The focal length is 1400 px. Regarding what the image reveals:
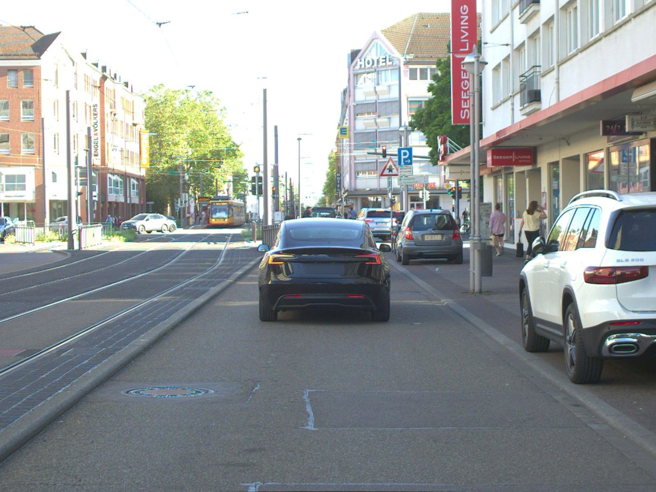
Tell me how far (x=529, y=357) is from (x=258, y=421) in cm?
535

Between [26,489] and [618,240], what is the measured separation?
19.5 ft

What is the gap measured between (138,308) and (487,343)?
21.4 ft

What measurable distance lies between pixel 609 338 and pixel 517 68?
1512 inches

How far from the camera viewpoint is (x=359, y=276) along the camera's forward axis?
18.6m

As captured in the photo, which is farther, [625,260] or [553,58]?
[553,58]

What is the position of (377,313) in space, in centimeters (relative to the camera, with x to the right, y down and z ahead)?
(67, 90, 1878)

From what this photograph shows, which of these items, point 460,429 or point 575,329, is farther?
point 575,329

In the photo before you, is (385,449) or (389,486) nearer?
(389,486)

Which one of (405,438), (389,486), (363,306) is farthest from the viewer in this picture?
(363,306)

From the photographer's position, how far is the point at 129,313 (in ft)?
66.0

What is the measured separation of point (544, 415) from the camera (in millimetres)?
10686

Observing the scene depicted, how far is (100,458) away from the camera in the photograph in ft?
28.5

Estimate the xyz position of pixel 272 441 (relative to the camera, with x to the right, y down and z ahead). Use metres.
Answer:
(-0.37, 1.30, 9.40)

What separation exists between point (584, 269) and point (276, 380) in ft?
9.54

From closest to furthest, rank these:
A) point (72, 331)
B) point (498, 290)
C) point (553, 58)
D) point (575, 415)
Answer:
point (575, 415), point (72, 331), point (498, 290), point (553, 58)

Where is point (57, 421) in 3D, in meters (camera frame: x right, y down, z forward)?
(-1.91, 1.23, 9.92)

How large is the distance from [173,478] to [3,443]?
143 centimetres

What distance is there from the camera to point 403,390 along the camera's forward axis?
12019 mm

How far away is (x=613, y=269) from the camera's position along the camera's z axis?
1167cm

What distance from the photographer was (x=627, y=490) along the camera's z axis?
25.6 feet

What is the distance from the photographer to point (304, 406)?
436 inches

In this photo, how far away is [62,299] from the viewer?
76.3 ft
